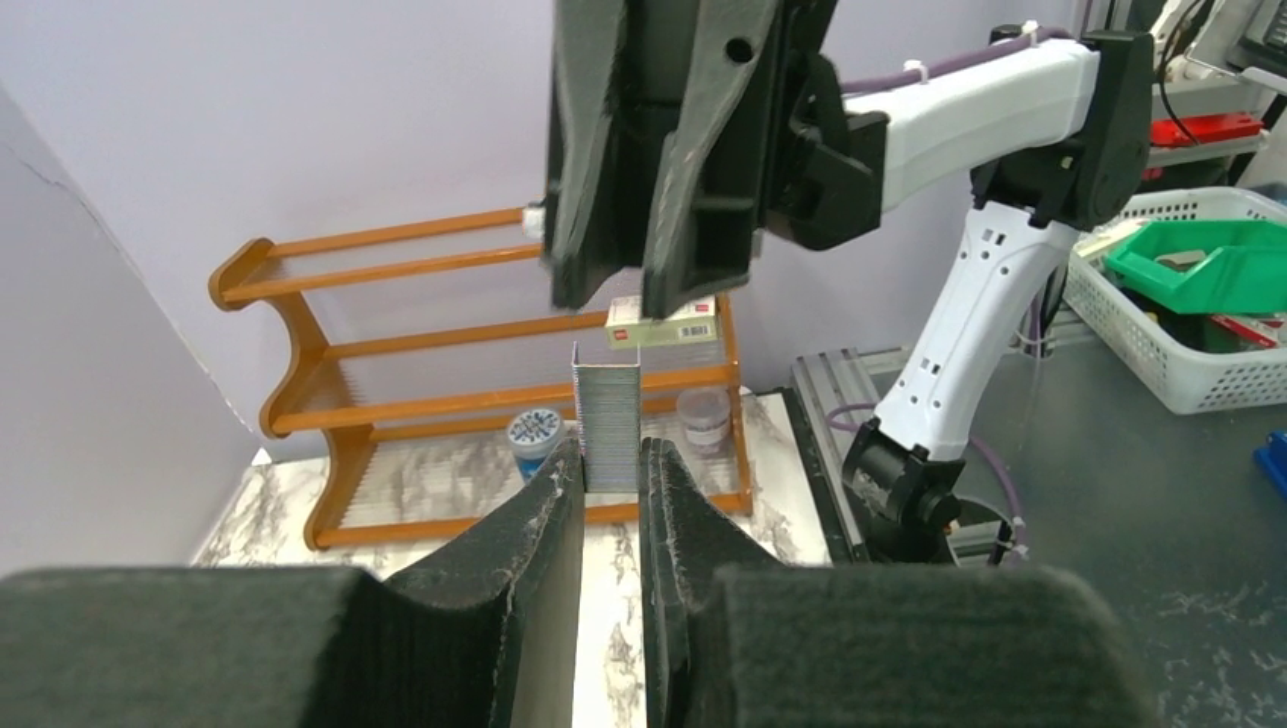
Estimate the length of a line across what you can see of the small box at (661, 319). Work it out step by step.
Real size: about 11.0 cm
Edge pixels: (606, 324), (715, 316)
Size in pixels = sqrt((715 - 606)^2 + (324 - 316)^2) = 109 px
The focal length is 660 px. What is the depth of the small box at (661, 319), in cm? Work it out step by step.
Distance from the camera = focal length * real size / size in pixels = 660 * 11.0 / 109 = 66.6 cm
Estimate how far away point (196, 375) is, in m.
0.82
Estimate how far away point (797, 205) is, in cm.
29.9
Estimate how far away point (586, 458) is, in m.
0.14
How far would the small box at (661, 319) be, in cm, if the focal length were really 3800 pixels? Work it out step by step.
Distance from the camera = focal length * real size / size in pixels = 3800 * 11.0 / 109 = 383.5 cm
